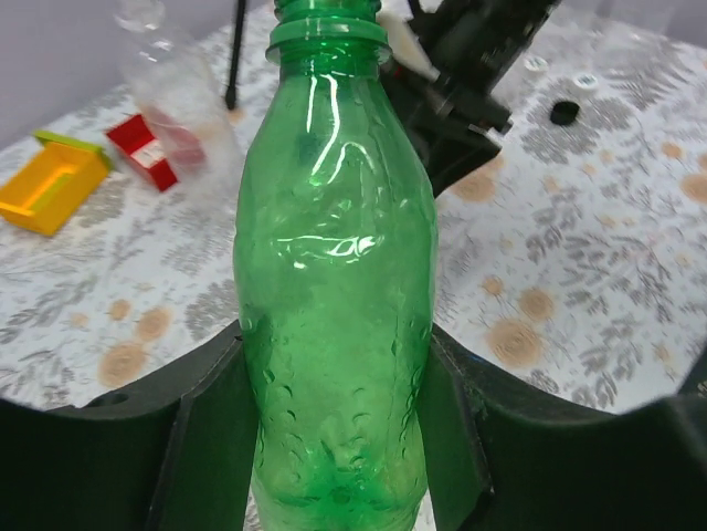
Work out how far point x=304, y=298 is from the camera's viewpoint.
The camera is separated from point x=304, y=298 by 9.8 centimetres.
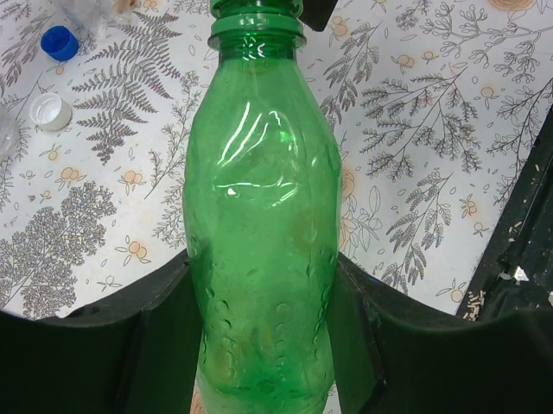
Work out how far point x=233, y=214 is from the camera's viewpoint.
The camera is separated from point x=233, y=214 by 9.7 centimetres.
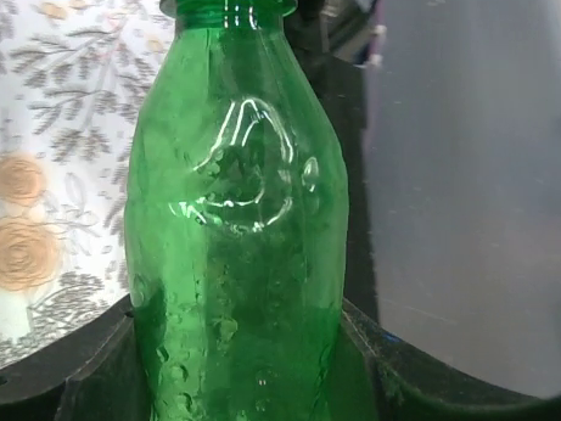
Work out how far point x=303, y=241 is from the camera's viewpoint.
The camera is separated from point x=303, y=241 by 10.1 centimetres.
